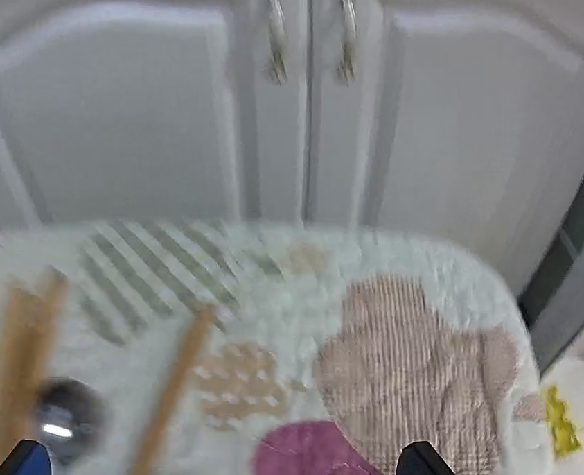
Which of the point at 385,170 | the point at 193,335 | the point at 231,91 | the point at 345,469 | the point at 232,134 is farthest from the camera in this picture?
the point at 385,170

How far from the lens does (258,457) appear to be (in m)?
0.177

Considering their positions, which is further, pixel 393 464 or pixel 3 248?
pixel 3 248

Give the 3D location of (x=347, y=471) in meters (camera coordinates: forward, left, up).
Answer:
(0.174, -0.029, -0.104)

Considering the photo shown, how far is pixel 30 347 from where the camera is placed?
208mm

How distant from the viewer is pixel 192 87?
0.437 metres

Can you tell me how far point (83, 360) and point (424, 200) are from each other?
48.9cm

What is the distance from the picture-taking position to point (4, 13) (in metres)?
0.329

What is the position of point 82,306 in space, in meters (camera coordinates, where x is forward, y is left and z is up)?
(0.236, 0.127, -0.039)

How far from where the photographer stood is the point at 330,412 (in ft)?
0.644

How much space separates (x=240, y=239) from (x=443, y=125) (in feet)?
1.126

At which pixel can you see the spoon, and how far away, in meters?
[67,417], 0.165 meters

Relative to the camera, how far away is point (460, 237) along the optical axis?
0.632m

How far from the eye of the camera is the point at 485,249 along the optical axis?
25.91 inches

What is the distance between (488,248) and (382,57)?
375 millimetres

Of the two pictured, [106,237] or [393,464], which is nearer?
[393,464]

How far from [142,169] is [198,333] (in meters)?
0.332

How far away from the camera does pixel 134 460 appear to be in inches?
6.67
